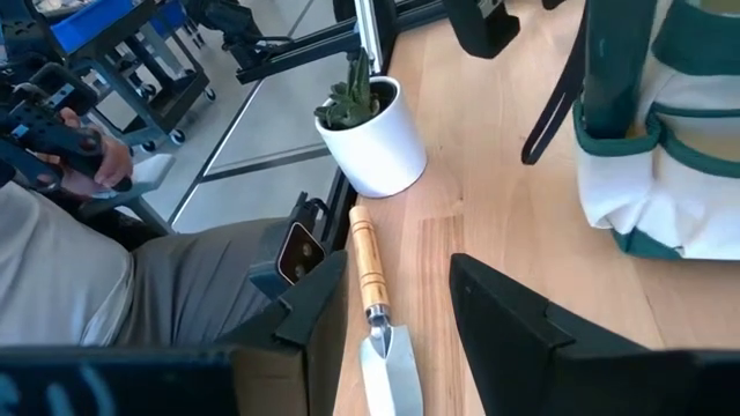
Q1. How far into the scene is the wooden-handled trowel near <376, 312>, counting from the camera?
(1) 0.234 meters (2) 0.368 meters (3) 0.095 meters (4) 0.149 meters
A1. (1)

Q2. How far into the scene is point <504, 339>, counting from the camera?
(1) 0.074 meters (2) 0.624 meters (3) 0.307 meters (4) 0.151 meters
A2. (1)

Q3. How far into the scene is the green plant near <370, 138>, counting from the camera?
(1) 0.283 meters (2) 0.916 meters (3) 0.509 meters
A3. (1)

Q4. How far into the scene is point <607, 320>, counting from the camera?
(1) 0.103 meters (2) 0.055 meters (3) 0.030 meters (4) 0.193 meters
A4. (4)

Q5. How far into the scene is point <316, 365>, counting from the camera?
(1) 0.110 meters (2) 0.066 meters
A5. (2)

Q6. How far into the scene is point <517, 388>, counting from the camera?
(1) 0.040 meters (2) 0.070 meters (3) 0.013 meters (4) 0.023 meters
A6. (2)

